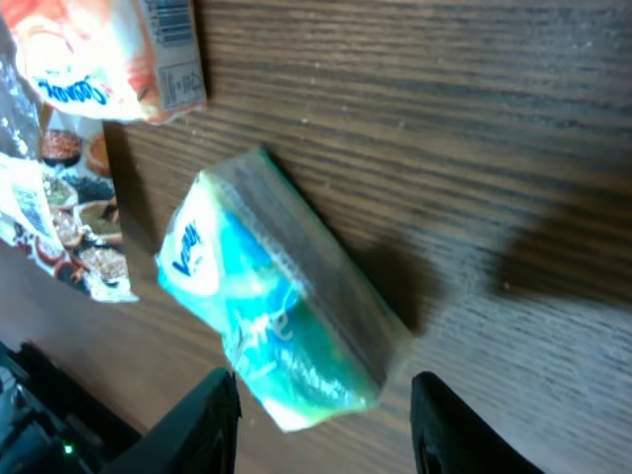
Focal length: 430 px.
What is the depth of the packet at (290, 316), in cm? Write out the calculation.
Real size ~ 7.1 cm
Endpoints: (189, 190), (365, 408)
Apparent size = sqrt((365 - 189)**2 + (408 - 190)**2) = 280 px
Distance = focal length * real size / apparent size = 430 * 7.1 / 280 = 10.9 cm
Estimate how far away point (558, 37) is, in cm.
7.5
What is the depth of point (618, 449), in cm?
10.3
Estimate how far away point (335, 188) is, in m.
0.12
